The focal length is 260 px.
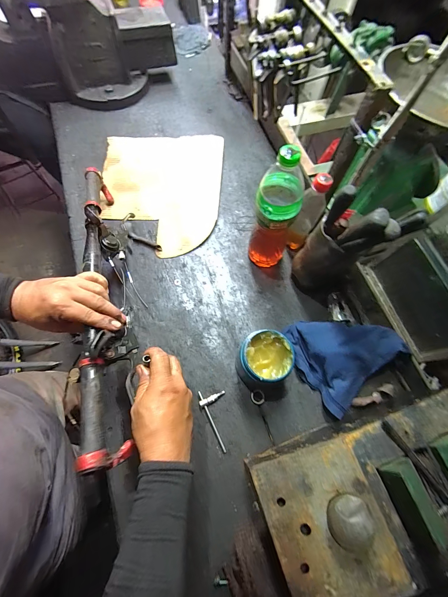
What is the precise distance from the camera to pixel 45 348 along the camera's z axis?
129.5 centimetres

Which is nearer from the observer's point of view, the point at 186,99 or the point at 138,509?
the point at 138,509

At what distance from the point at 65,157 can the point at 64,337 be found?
93.2 cm

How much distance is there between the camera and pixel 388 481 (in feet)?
1.129

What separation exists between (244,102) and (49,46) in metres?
0.536

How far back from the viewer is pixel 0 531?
247 millimetres

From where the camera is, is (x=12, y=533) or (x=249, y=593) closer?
(x=12, y=533)

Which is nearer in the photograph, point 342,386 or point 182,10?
point 342,386

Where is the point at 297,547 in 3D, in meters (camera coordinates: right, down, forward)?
(0.099, 0.338, 0.350)

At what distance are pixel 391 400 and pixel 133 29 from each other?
109.0 cm

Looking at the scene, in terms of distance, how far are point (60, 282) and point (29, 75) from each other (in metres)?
0.731

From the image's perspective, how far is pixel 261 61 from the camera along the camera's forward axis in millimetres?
441

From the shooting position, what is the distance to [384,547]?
0.328m

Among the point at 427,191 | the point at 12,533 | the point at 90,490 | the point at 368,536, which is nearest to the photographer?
the point at 12,533

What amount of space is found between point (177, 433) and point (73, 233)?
535mm

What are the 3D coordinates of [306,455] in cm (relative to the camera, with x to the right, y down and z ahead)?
(12.0, 23.0, 37.8)

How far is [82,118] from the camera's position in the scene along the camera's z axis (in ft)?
2.513

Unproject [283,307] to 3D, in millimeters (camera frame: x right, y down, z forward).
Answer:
(130, 19, 568)

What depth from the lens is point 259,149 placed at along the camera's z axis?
755 mm

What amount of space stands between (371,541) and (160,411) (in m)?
0.304

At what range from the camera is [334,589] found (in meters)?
0.329

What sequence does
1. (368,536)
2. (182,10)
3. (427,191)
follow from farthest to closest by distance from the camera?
(182,10) → (427,191) → (368,536)

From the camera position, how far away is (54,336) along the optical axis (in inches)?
52.24
